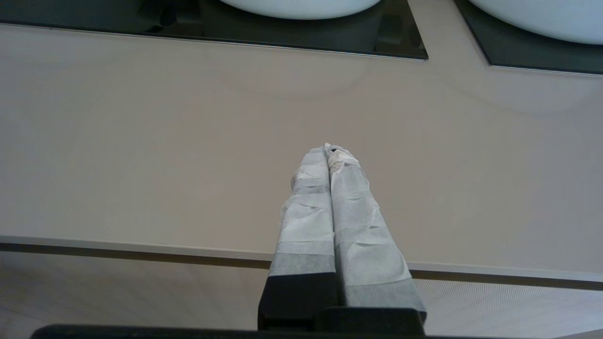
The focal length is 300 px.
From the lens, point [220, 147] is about 10.4 inches away.
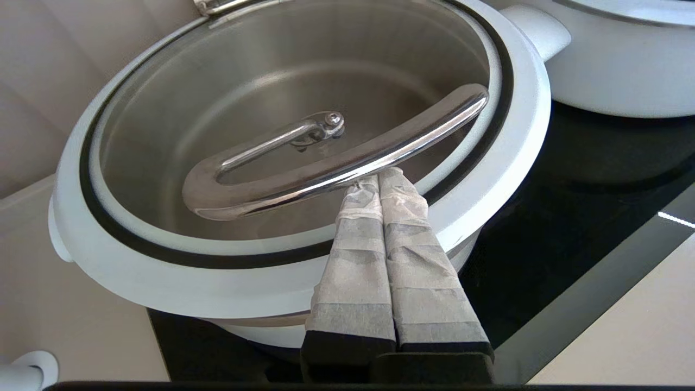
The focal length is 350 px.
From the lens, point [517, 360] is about 10.8 inches away.
